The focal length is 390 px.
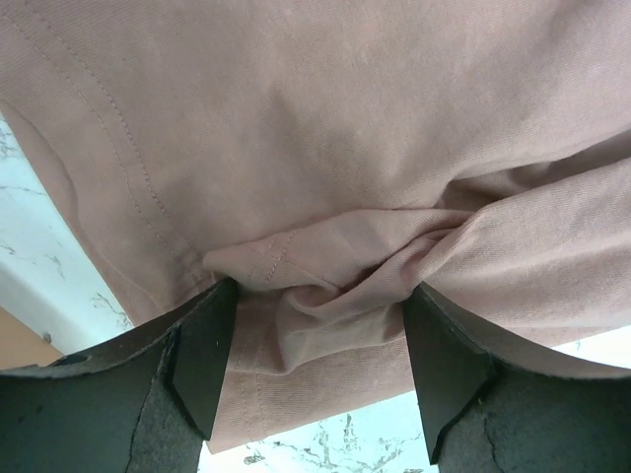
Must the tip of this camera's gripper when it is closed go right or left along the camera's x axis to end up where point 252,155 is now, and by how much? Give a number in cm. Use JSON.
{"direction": "left", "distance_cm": 2.2}

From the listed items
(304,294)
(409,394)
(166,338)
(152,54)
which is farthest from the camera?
(409,394)

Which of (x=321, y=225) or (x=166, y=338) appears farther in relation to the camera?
(x=321, y=225)

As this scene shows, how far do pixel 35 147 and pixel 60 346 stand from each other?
0.081m

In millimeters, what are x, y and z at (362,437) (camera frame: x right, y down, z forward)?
(21, 100, 192)

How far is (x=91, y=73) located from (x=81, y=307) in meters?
0.088

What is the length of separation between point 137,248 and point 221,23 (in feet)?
0.270

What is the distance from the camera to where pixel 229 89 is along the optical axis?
12.7 centimetres

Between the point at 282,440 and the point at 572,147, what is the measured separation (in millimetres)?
179

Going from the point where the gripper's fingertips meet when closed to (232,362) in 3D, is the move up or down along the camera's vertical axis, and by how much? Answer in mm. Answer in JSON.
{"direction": "down", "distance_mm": 33}

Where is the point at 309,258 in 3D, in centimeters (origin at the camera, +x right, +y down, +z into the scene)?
(-0.4, 0.8, 14.1)

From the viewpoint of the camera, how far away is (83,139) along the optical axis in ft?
0.422

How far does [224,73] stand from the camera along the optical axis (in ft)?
0.410

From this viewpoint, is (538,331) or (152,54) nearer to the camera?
(152,54)

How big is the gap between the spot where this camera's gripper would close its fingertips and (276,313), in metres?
0.021

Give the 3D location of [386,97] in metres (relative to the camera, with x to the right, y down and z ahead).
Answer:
(0.022, -0.047, 0.128)

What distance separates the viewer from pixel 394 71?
0.126 m

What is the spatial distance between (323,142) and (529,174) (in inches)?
3.14

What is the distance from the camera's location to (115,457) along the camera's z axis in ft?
0.221

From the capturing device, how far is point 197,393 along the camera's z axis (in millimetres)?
103

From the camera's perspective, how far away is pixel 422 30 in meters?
0.122

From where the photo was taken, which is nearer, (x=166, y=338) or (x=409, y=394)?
(x=166, y=338)

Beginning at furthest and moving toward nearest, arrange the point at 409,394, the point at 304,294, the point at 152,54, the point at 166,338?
the point at 409,394 > the point at 304,294 > the point at 152,54 > the point at 166,338

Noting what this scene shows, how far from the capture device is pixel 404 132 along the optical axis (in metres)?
0.132

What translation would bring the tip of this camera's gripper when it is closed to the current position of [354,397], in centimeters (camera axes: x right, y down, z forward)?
(1.6, 5.2, 2.1)

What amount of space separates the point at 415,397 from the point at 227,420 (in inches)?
3.50

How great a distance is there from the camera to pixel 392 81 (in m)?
0.127
